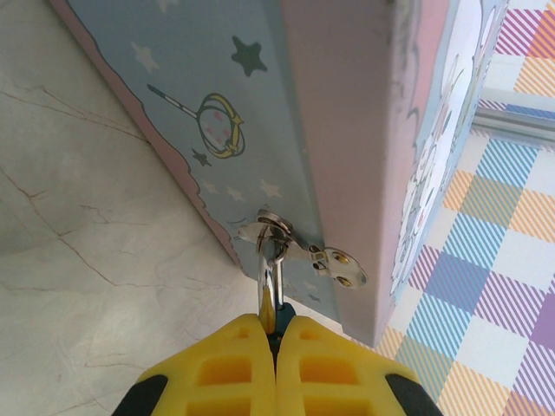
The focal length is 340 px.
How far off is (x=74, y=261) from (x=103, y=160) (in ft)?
0.104

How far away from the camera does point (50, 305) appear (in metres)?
0.101

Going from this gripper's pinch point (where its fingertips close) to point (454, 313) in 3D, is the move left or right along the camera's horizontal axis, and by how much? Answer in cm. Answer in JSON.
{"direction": "right", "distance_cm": 33.3}

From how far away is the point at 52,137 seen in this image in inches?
3.32

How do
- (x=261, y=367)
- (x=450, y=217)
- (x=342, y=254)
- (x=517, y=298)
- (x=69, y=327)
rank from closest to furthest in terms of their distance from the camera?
(x=261, y=367), (x=342, y=254), (x=69, y=327), (x=517, y=298), (x=450, y=217)

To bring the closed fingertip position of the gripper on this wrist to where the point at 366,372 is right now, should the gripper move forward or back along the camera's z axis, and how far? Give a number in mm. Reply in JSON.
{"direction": "back", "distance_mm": 29}

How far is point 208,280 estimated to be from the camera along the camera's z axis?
0.542 feet

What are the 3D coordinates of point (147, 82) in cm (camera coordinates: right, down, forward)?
(-2.8, -2.8, 7.5)

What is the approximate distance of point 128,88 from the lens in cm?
8.2

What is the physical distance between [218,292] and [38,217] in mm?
103

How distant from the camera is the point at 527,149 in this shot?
2.207 ft

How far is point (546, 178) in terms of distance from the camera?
25.32 inches

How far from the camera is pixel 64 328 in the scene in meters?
0.107

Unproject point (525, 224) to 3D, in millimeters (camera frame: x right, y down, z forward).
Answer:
(473, 30, 629)

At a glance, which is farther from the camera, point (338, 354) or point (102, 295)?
point (102, 295)

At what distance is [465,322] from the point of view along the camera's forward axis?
0.608 m

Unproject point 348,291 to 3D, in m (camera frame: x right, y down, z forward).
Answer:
(0.024, 0.026, 0.109)

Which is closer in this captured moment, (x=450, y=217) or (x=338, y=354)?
(x=338, y=354)

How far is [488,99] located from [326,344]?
2.512 ft

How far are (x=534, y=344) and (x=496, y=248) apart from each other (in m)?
0.169

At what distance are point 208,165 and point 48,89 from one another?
4.1 centimetres

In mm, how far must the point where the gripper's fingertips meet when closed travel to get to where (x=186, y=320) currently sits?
82

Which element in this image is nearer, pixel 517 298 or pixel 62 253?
pixel 62 253

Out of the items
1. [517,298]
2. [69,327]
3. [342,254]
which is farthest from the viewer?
[517,298]

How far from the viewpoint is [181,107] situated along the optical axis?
0.075m

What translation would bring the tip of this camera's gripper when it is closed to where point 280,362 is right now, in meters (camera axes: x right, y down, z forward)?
(0.001, -0.005, -0.026)

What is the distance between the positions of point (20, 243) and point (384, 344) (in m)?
0.664
